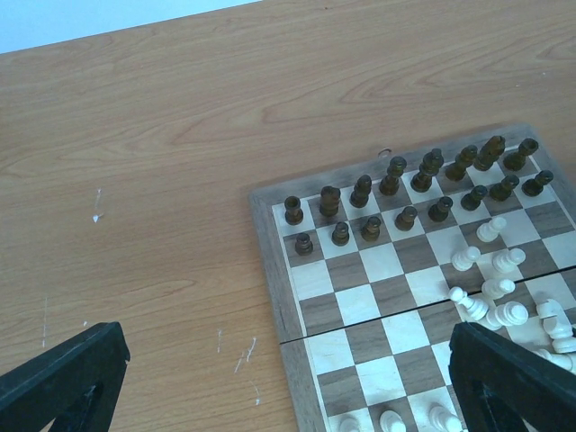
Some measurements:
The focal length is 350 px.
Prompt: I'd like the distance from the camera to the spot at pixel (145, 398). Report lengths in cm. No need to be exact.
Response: around 30 cm

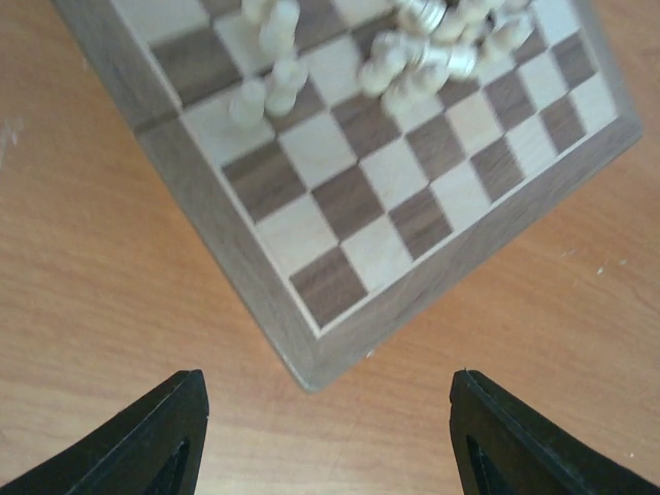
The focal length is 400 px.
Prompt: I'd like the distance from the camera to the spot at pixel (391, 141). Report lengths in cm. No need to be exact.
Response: around 21 cm

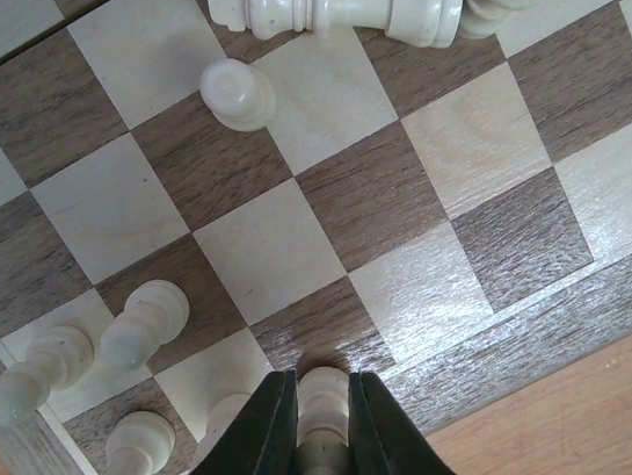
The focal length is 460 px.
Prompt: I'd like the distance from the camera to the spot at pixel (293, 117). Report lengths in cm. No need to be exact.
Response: around 11 cm

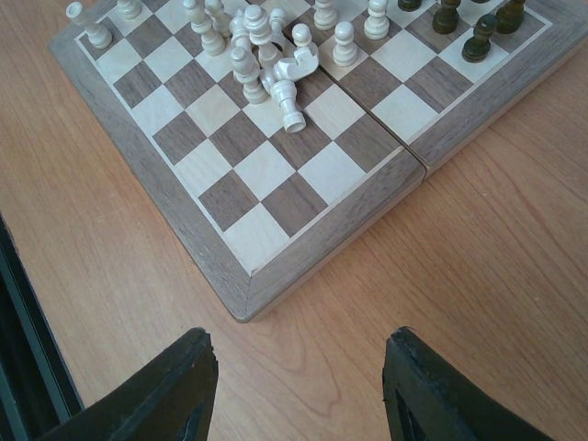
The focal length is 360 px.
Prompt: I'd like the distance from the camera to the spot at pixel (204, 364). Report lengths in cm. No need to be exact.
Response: around 8 cm

